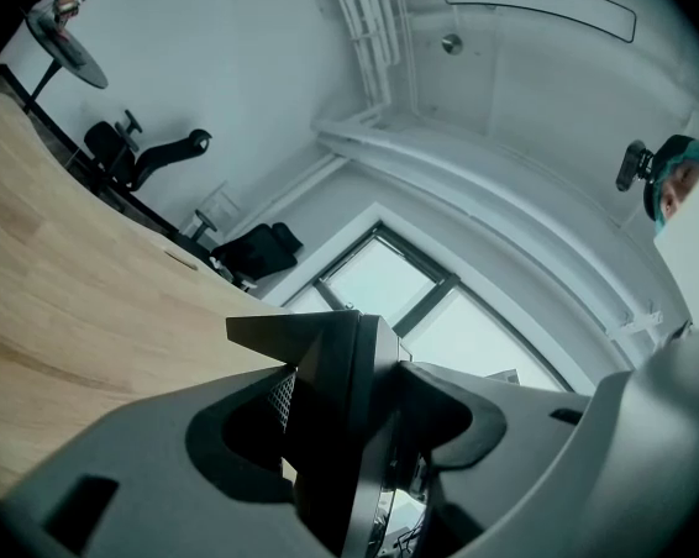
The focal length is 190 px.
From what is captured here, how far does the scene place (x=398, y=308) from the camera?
5.147 ft

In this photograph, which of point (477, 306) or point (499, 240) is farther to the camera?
point (477, 306)

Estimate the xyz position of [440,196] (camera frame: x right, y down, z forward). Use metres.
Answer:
(0.674, -0.603, 1.242)

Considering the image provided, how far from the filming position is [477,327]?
4.355 feet

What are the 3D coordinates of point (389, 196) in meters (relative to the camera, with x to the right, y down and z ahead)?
(0.384, -0.776, 1.663)

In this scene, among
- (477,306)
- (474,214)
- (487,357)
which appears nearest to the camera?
(474,214)

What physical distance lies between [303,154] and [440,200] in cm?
166.8

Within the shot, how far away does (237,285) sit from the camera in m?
0.999

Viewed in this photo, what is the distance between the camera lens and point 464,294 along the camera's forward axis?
1.434 metres

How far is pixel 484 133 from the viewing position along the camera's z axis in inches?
58.38

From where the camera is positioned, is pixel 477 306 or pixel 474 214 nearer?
pixel 474 214

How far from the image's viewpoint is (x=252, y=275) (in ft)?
4.477

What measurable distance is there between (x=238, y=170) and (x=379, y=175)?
1.490 metres

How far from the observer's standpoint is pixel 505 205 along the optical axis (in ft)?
3.113

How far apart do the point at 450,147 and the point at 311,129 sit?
1559 millimetres

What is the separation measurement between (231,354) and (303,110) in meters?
2.385

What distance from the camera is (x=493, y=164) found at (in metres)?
1.349
